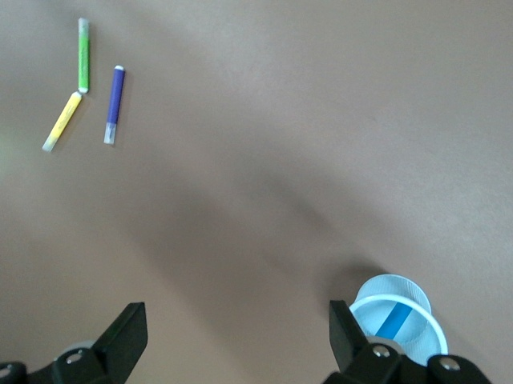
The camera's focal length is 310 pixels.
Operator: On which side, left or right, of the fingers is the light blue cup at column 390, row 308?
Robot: Looks like right.
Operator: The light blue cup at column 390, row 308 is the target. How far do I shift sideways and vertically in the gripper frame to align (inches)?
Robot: Move the gripper 6.3 inches to the right and 3.6 inches down.
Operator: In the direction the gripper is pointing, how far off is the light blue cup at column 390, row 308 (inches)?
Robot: 6.7 inches in the pointing direction.
